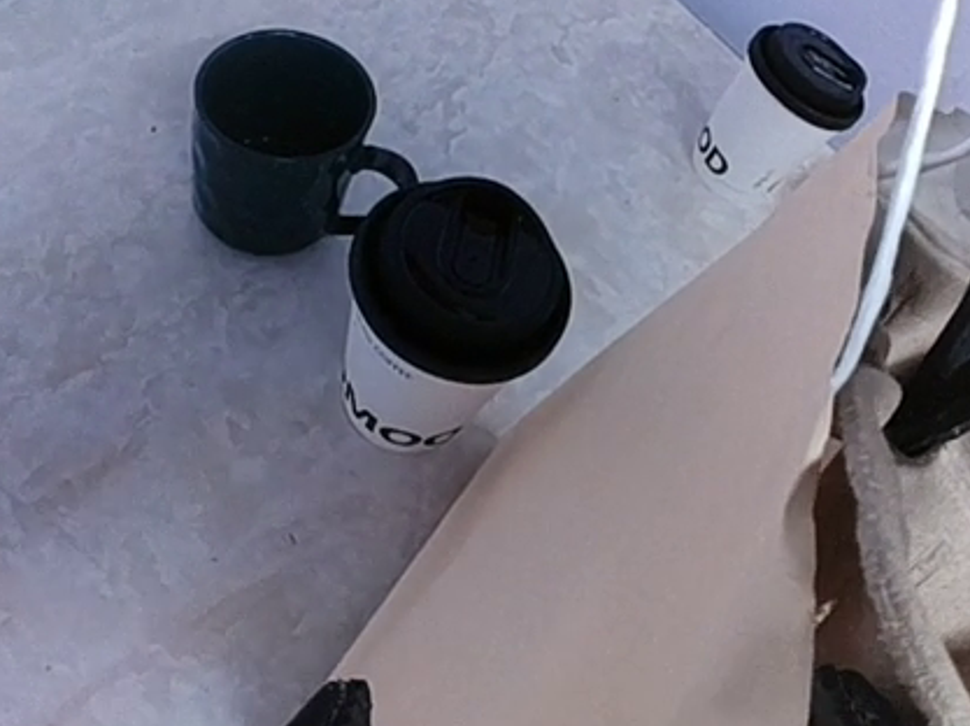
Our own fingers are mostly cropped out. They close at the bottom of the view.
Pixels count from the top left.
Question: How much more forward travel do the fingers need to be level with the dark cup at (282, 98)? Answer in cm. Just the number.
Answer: 35.0

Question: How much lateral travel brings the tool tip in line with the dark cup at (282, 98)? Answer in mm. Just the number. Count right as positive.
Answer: -156

